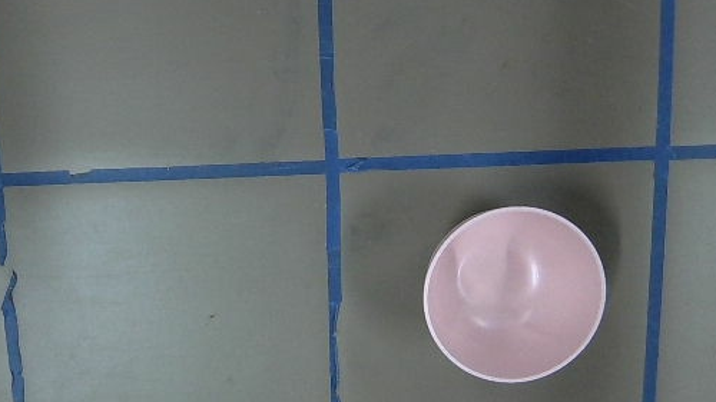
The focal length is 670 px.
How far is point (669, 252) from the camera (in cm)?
48.1
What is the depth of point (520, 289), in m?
0.482
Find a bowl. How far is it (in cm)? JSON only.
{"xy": [513, 288], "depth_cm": 48.2}
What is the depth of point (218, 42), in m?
0.459
